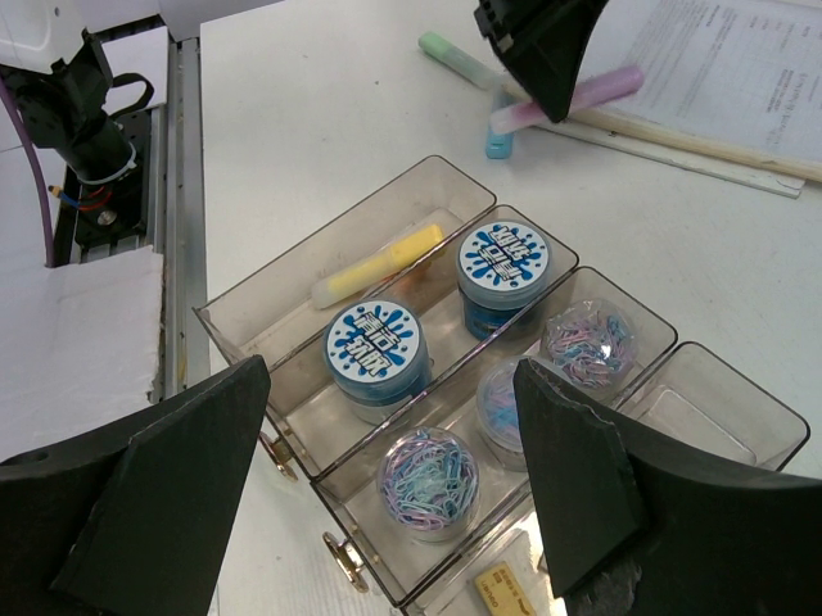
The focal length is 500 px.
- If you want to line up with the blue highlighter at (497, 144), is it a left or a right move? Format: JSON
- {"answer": "right"}
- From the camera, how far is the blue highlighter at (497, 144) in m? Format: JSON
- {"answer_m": 0.474}
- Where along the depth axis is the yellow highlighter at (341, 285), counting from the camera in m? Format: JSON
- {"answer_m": 0.412}
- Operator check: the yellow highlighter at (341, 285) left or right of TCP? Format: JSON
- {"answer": "left"}
